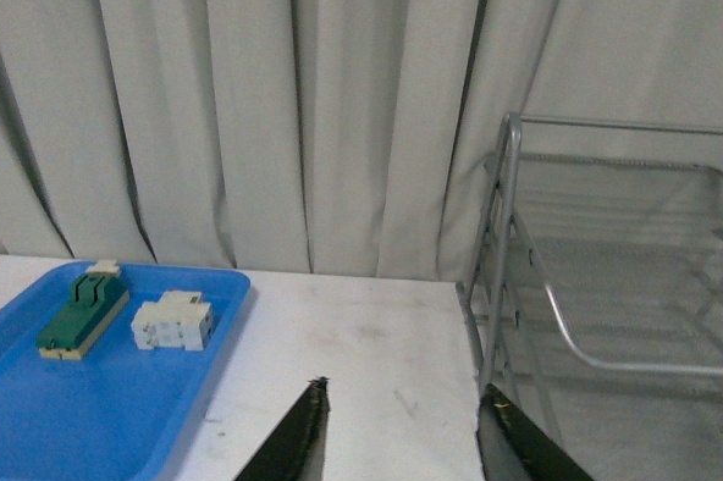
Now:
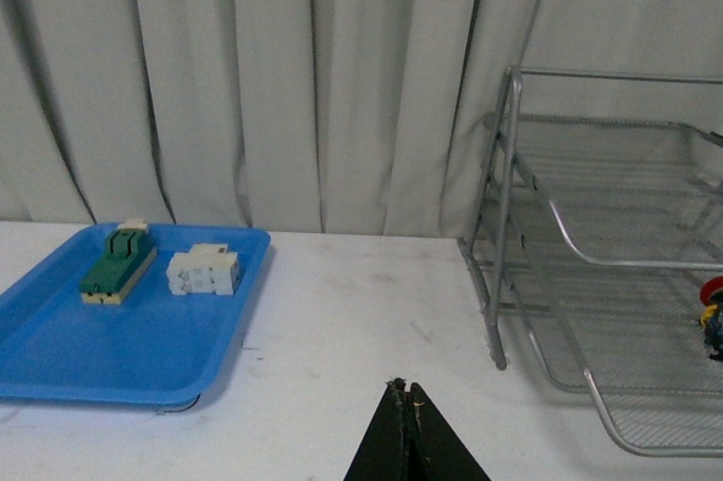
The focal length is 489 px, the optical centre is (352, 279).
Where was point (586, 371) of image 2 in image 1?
out of view
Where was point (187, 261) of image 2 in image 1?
[154, 313]
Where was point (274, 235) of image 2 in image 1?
[257, 276]
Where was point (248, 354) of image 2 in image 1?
[209, 428]
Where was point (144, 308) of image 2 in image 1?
[106, 365]
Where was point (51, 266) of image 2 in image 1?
[12, 314]
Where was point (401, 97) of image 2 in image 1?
[391, 135]
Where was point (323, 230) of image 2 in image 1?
[311, 270]
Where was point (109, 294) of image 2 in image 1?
[68, 349]
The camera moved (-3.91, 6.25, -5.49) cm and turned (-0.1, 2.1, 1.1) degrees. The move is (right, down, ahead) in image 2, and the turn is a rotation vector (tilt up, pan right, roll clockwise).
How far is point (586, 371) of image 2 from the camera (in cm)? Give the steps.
Same point in image 1: out of view, so can't triangulate
Depth by eye ~ 33.3 cm
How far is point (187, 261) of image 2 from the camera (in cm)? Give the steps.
Same point in image 1: (154, 313)
Lens distortion: small
Without the rotation = (154, 313) rotated by (0.1, -2.1, -1.1) degrees = (134, 317)
Parallax in y = 317 - 261 = 56 px
Pixels from centre = 317 - 279 = 38 px
Depth = (focal length * move down - pixels from centre * move ahead) / parallax = (489 * 6.25 - 38 * (-5.49)) / 56 = (3056.25 - (-208.62)) / 56 = 3264.87 / 56 = 58.3 cm
